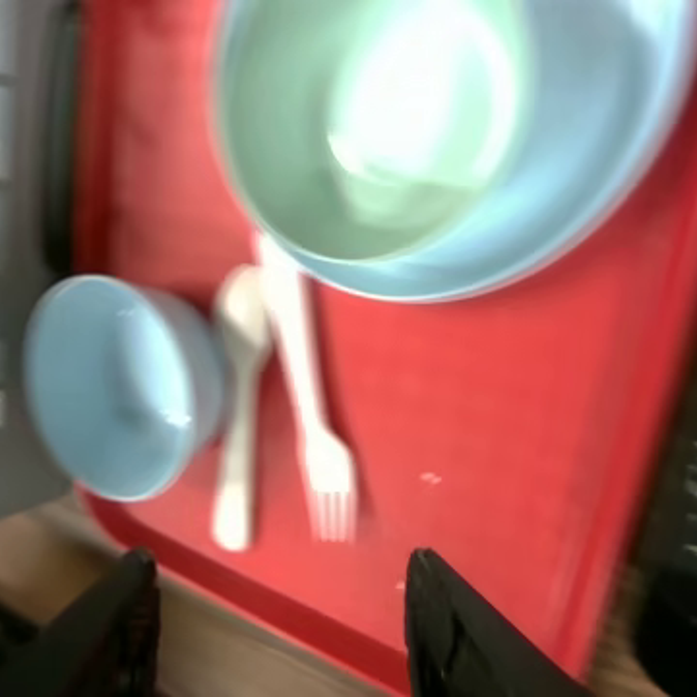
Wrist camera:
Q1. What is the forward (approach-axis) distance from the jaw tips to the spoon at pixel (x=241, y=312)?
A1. 0.227 m

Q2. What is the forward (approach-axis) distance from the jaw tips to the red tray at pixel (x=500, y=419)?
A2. 0.158 m

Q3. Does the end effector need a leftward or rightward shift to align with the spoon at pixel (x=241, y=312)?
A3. Left

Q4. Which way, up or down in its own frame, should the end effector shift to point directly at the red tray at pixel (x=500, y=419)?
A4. Down

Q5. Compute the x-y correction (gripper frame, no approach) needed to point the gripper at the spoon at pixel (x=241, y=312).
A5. Left by 0.022 m, then down by 0.046 m

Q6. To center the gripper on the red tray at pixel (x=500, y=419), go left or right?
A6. Right

